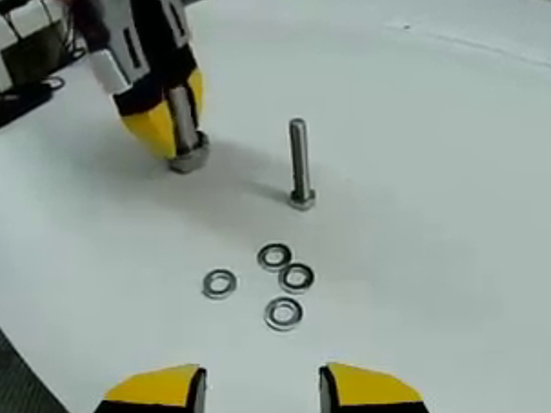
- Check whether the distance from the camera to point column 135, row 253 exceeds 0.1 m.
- Yes
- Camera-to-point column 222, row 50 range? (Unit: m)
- The distance between the camera and point column 222, row 50 comes out to 0.495 m.
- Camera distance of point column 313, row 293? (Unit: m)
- The range from the camera to point column 313, row 293 is 0.203 m.
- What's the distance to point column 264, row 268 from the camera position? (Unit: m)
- The camera sees point column 264, row 268 at a depth of 0.219 m.
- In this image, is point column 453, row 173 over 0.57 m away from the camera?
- No
